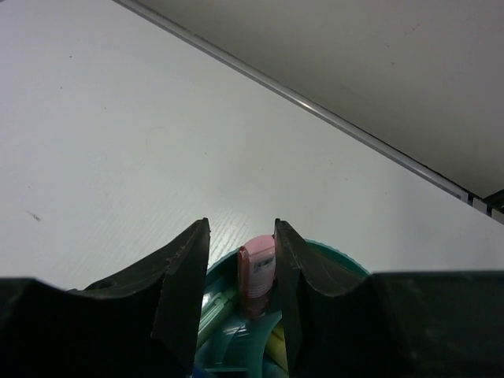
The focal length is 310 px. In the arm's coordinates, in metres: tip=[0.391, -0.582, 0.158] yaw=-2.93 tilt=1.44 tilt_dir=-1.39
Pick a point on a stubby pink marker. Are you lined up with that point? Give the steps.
Stubby pink marker: pixel (256, 255)
Spot straight below the gripper: (227, 257)
Offset right in the image ≈ 0.015 m
Offset up in the image ≈ -0.003 m
Image right, in the arm's axes = (cos(yaw), sin(yaw)) = (cos(-2.93), sin(-2.93)) = (-0.978, -0.210)
Image up, in the arm's axes = (-sin(yaw), cos(yaw)) = (0.210, -0.978)
Move = offset right × image right + offset up × image up = 0.015 × (-0.978, -0.210) + (-0.003) × (0.210, -0.978) = (-0.015, 0.000) m
Goal = tip + move = (0.391, -0.582) + (-0.015, 0.000) = (0.376, -0.582) m
Distance to move = √((-0.015)² + 0.000²) = 0.015 m
Lined up (within 0.02 m)? 0.015 < 0.02, so yes
